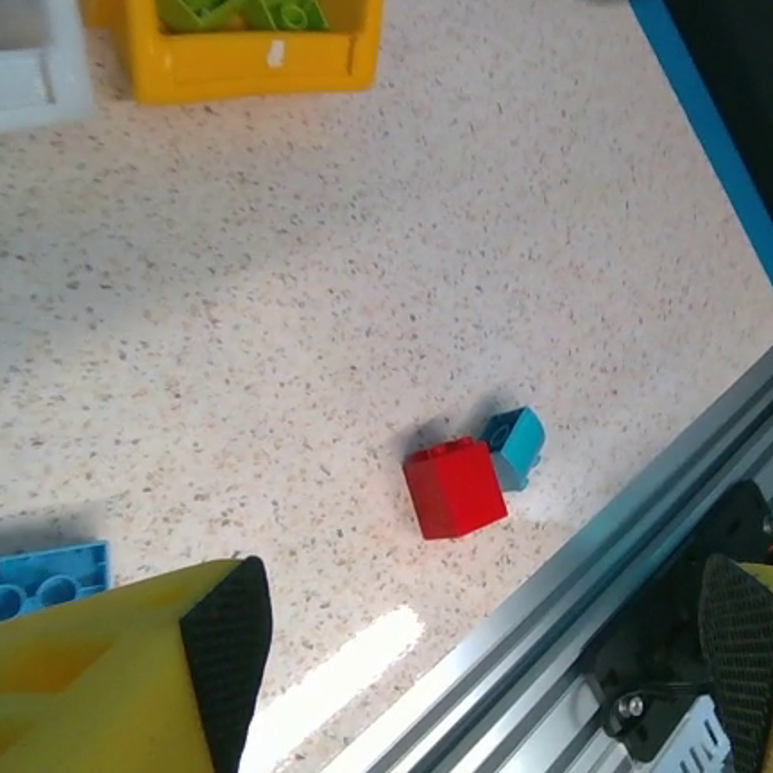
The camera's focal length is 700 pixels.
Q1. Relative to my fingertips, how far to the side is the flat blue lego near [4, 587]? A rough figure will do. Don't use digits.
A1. left: sixteen centimetres

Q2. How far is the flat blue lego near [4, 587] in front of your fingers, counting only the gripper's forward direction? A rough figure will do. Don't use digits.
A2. ten centimetres

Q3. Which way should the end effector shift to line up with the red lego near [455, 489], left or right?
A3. left

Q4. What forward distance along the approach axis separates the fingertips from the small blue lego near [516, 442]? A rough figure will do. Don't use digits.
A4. twenty-three centimetres

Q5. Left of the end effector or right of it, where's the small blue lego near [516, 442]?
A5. right

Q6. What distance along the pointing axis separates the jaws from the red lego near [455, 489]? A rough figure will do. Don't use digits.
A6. nineteen centimetres

